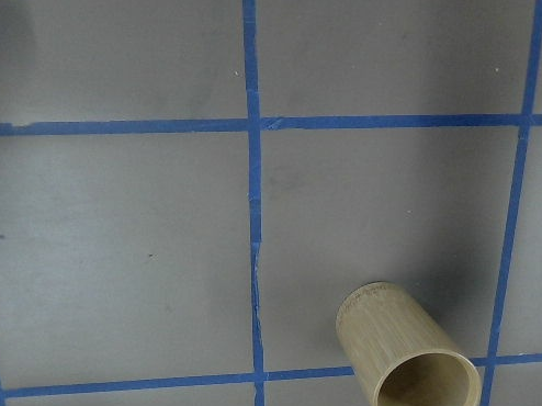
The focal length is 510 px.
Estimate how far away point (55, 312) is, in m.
0.46
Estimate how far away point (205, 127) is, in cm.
41.7
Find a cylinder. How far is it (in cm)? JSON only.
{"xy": [420, 387], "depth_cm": 43.9}
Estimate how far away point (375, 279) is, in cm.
48.0
